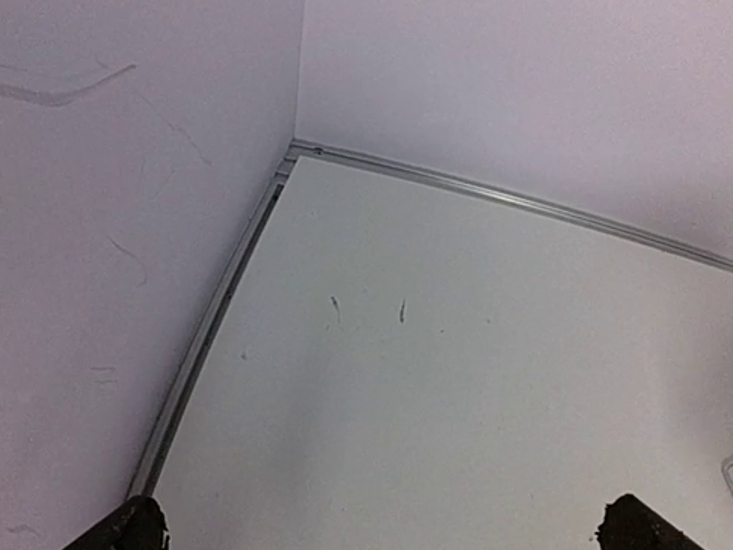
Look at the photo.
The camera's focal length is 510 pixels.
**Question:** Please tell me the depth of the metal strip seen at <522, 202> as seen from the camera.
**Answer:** 61.9 centimetres.

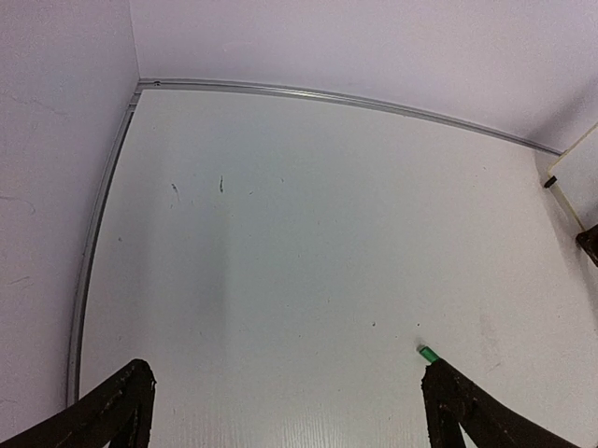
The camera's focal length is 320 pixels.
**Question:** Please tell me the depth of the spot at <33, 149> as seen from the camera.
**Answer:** 23.0 centimetres.

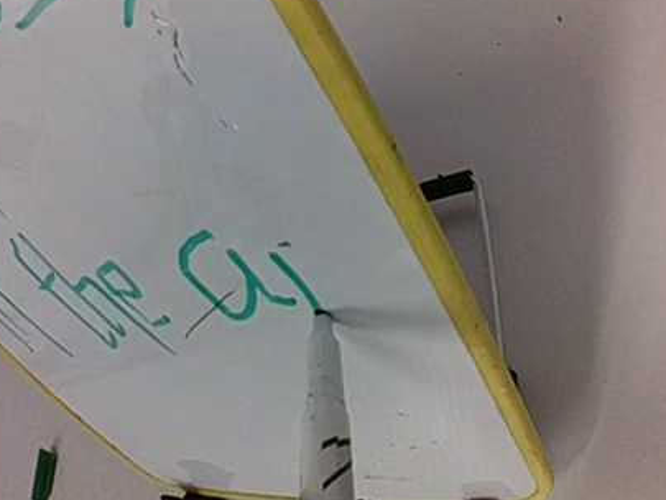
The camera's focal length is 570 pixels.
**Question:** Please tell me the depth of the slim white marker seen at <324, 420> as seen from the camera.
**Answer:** 11.0 centimetres.

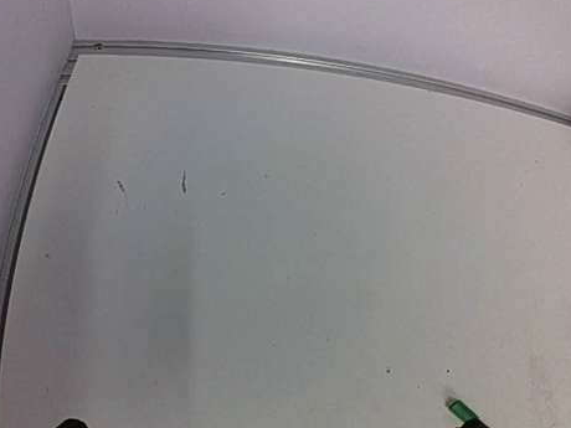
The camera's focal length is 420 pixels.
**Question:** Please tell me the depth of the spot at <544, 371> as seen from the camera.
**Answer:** 38.4 centimetres.

